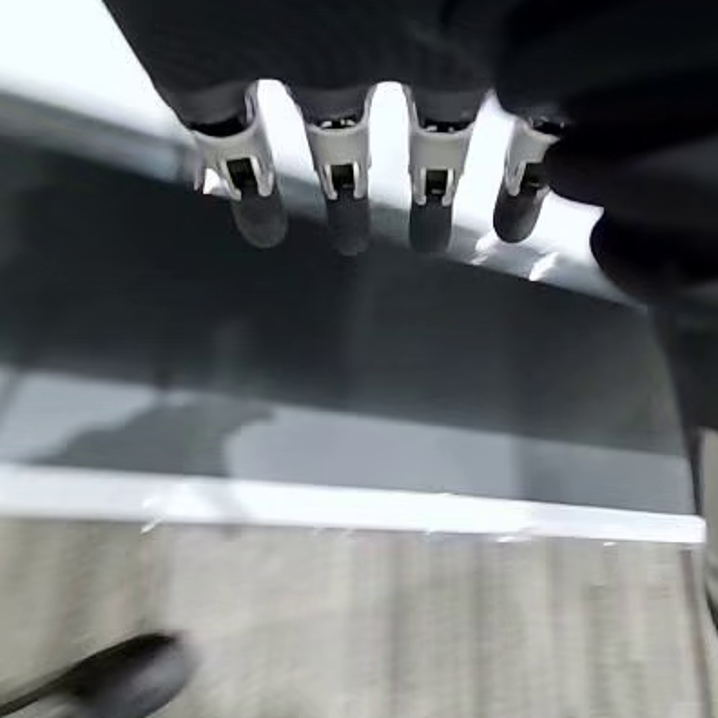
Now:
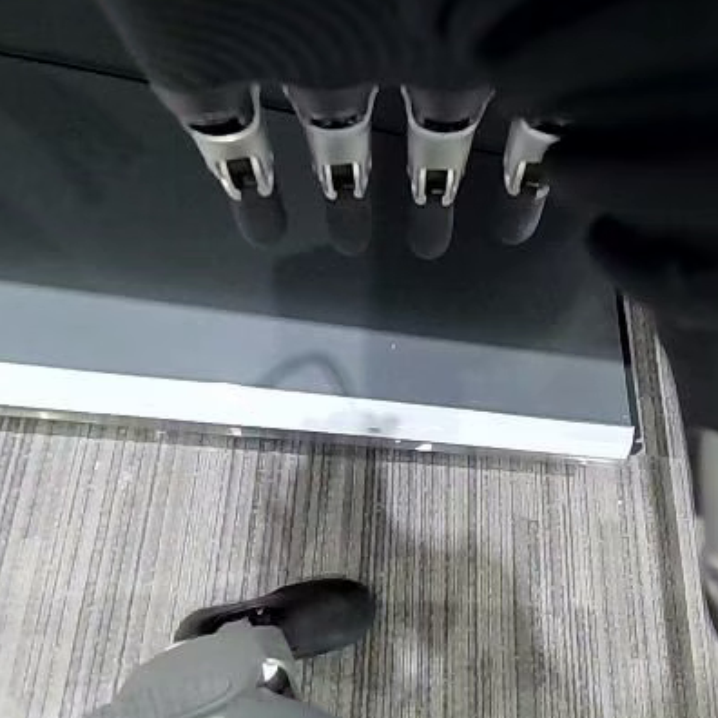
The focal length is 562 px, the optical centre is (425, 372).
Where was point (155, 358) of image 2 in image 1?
[366, 470]
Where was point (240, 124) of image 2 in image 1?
on the gripper
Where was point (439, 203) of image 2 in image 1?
on the gripper
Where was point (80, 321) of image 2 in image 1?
[303, 437]
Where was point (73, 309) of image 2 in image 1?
[296, 425]
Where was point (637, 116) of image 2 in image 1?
on the gripper
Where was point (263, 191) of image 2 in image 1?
on the gripper
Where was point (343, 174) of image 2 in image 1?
on the gripper
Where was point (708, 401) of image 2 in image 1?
on the gripper
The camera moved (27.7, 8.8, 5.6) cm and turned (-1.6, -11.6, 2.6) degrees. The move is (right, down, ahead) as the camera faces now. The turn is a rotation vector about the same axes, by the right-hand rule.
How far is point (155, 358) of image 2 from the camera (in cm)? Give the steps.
In image 1: (366, 470)
Lens distortion: small
Corrected for the turn = (366, 470) rotated by (1.6, 11.6, -2.6) degrees = (484, 454)
Shift in x = 484 - 155 = 329 px
Pixels from centre = 484 - 425 = 59 px
Depth = (focal length * move right - pixels from centre * move ahead) / shift = (562 * 27.7 - 59 * 5.6) / 329 = (15567.4 - 330.4) / 329 = 15237 / 329 = 46.3 cm
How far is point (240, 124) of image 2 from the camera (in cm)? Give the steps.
In image 1: it moves with the camera, so can't triangulate
Depth: about 13.1 cm
